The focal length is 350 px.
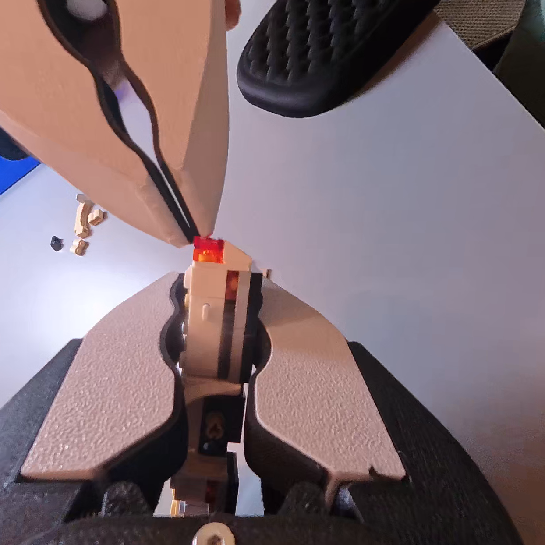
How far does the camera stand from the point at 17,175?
483 millimetres

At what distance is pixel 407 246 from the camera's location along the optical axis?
7.89 inches

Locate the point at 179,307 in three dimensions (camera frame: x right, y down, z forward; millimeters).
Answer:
(-33, 12, 116)

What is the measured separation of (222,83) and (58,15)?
0.046 metres

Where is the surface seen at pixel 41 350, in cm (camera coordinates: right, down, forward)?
(-22.3, 7.5, 30.2)

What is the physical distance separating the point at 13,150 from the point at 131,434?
8.7cm

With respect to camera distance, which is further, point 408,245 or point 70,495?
point 408,245

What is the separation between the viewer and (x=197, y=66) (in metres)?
0.081

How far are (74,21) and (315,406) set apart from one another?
0.134 meters

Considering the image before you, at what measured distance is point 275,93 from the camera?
27.7 cm

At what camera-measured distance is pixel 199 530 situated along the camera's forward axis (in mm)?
47

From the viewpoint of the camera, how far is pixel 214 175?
0.091 m

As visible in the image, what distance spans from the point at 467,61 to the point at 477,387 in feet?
0.601

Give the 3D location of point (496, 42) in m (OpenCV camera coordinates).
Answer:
(0.170, -0.178, 0.331)

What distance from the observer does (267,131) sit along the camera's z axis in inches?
11.25

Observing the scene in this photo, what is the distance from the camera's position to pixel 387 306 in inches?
7.53

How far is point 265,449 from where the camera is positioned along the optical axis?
0.225ft

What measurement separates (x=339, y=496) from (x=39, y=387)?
0.216 feet
